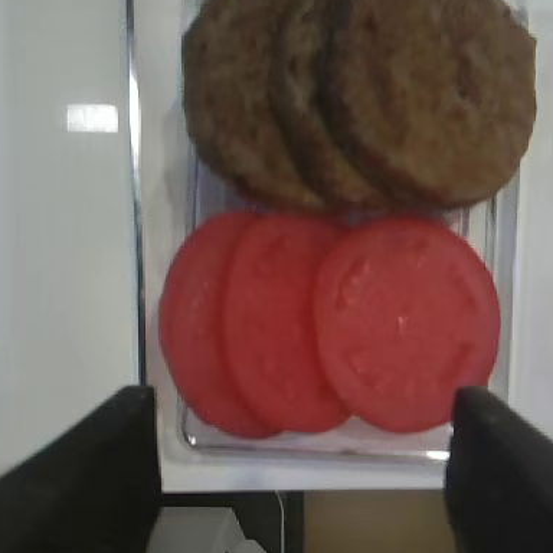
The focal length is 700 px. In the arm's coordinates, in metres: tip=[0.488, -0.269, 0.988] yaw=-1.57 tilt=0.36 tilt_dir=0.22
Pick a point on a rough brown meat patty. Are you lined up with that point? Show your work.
Rough brown meat patty: pixel (428, 78)
Going straight down, the gripper lands at: (330, 357)
Error right in the image ≈ 0.032 m
Error up in the image ≈ 0.094 m
Image right, in the arm's axes = (cos(yaw), sin(yaw)) = (cos(-1.57), sin(-1.57)) = (0.001, -1.000)
Image up, in the arm's axes = (-sin(yaw), cos(yaw)) = (1.000, 0.001)
Move = error right × image right + error up × image up = 0.032 × (0.001, -1.000) + 0.094 × (1.000, 0.001) = (0.094, -0.032) m
Target = tip + move = (0.488, -0.269) + (0.094, -0.032) = (0.582, -0.301) m
Length of the move = √(0.094² + (-0.032)²) = 0.099 m
Lined up (within 0.02 m)? 0.099 ≥ 0.02, so no
